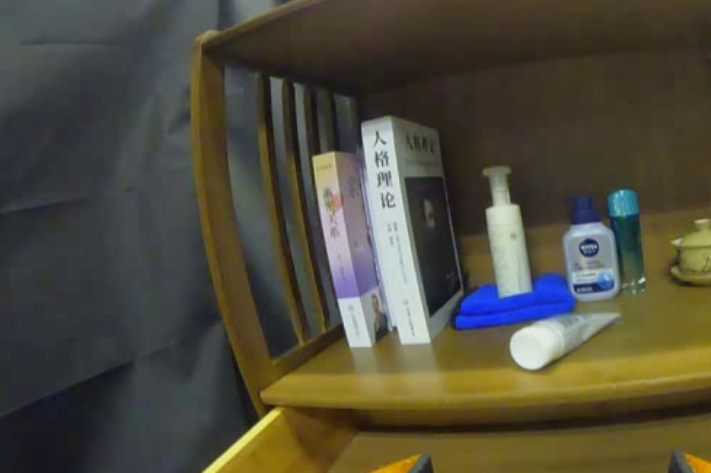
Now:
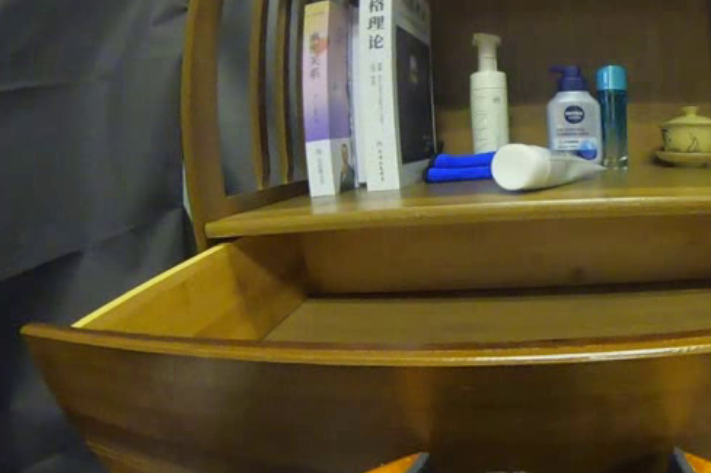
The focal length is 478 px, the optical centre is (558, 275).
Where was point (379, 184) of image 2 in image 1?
[411, 337]
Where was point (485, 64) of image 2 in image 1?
[499, 198]
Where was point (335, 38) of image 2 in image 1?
[348, 190]
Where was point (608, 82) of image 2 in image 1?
[619, 208]
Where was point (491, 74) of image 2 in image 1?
[506, 209]
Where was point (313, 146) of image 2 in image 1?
[345, 302]
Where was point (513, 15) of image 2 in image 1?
[521, 129]
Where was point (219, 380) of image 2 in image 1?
out of view
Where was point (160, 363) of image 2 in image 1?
out of view
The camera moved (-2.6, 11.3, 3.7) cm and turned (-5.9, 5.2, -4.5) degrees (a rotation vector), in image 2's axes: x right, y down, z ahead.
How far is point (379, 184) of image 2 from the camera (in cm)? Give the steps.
Match in image 1: (411, 337)
Lens distortion: too large to triangulate
Depth by eye ≈ 44.0 cm
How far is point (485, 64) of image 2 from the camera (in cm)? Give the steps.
Match in image 1: (499, 198)
Lens distortion: too large to triangulate
Depth by eye ≈ 51.1 cm
